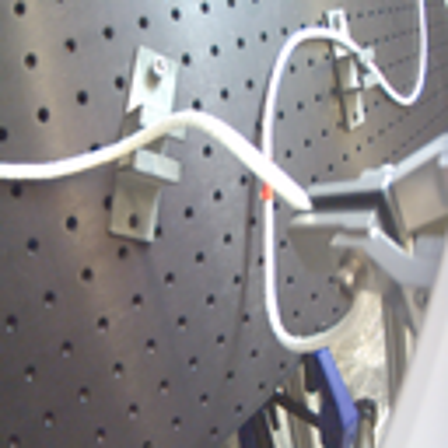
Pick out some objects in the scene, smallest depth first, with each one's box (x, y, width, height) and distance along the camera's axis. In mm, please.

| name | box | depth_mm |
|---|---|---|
| silver metal bracket | [108, 46, 78, 196] | 208 |
| blue plastic part | [312, 350, 48, 98] | 297 |
| silver metal bracket | [326, 10, 52, 120] | 339 |

